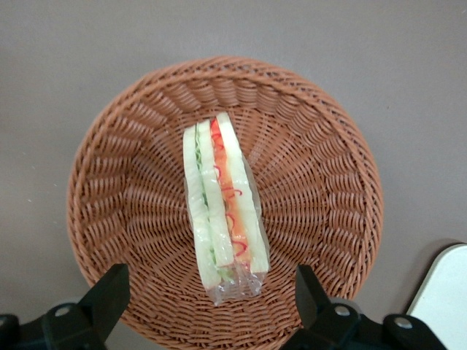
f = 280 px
(1) If I push the basket near 314,175 from its right side, will it move toward the centre or away from the centre of the photo?
Solution: toward the centre
(2) Would a gripper entering from the right border of the photo reach the basket near 314,175 sooner than one entering from the left border?
Solution: yes
